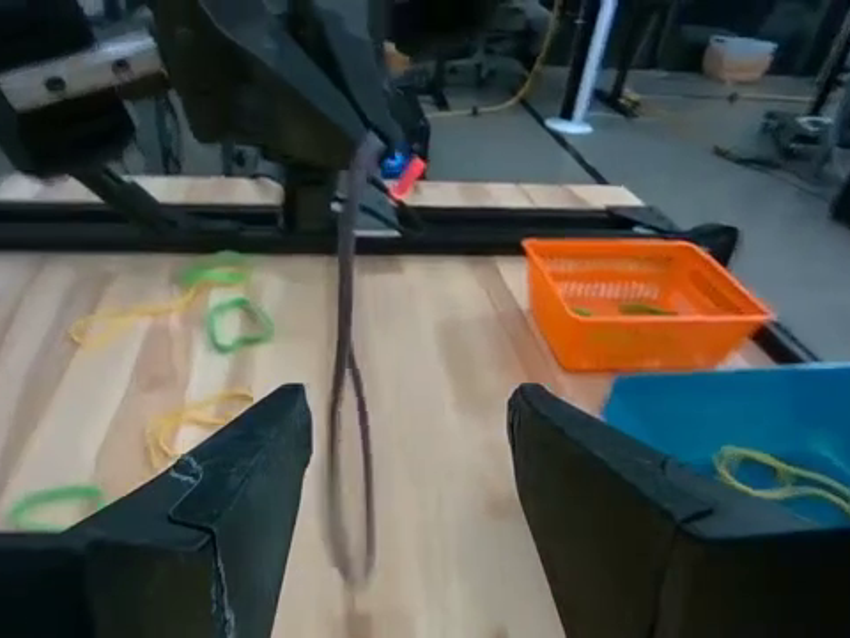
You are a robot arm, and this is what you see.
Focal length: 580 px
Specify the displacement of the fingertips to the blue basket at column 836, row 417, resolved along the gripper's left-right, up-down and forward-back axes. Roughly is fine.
right by 29 centimeters / down by 13 centimeters / forward by 22 centimeters
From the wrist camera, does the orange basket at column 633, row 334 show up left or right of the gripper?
right
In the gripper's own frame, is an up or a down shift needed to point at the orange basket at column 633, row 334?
down
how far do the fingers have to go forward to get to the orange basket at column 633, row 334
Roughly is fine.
27 centimeters
